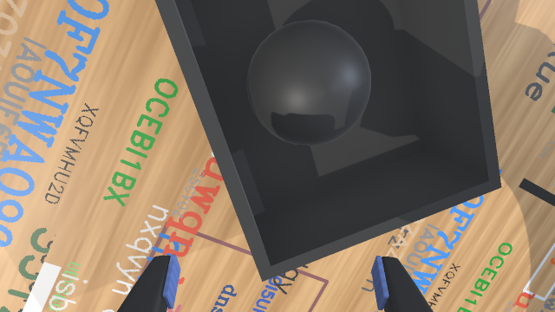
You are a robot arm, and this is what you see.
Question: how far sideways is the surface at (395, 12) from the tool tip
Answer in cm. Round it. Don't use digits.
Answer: Right by seven centimetres

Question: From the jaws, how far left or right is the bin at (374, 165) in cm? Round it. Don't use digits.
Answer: Right by seven centimetres

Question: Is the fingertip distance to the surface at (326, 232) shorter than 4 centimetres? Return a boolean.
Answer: False

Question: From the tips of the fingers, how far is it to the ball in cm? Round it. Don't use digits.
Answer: Nine centimetres

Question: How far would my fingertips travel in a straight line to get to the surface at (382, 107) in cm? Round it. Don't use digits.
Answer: Seventeen centimetres

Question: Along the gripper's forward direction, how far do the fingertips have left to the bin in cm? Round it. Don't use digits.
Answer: Twelve centimetres

